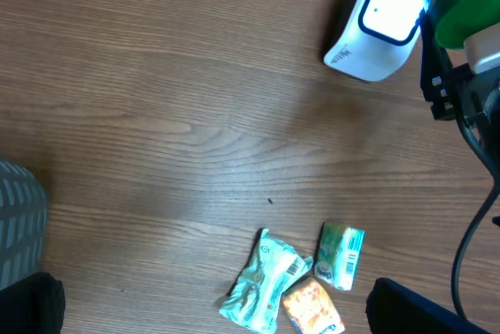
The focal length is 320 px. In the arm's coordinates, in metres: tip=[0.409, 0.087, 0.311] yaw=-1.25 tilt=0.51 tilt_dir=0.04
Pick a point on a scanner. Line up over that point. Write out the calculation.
Scanner: at (373, 40)
Where the gripper would land: (173, 212)
Error right in the picture ≈ 0.229 m
Error up in the picture ≈ 0.208 m
Picture right, in the arm's axes = (cos(yaw), sin(yaw)) = (cos(-1.25), sin(-1.25)) = (0.315, -0.949)
Picture up, in the arm's axes = (-sin(yaw), cos(yaw)) = (0.949, 0.315)
Move = error right * picture right + error up * picture up = 0.229 * (0.315, -0.949) + 0.208 * (0.949, 0.315) = (0.270, -0.152) m
Target = tip + move = (0.409, 0.087) + (0.270, -0.152) = (0.679, -0.065) m
Length of the move = sqrt(0.270^2 + (-0.152)^2) = 0.310 m
Lined up already (within 0.02 m)? 0.310 >= 0.02, so no
